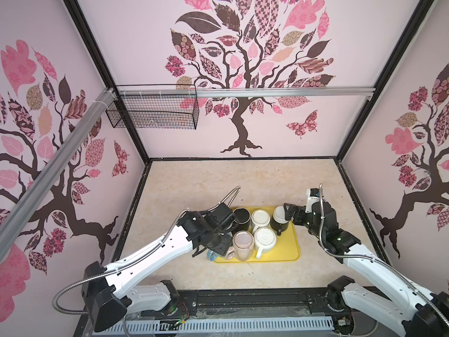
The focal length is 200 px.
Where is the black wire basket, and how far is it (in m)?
(133, 106), 0.966 m
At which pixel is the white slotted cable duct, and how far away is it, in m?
(215, 325), 0.716 m
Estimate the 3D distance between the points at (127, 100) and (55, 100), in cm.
33.8
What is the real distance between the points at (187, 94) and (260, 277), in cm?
85.0
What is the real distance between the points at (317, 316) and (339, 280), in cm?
16.7
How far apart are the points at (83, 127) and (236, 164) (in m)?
0.738
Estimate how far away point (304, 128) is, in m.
1.152
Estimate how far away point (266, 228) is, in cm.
85.6
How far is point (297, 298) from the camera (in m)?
0.767
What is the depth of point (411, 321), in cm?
43.7
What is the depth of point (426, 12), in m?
0.712
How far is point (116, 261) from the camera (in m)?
0.428
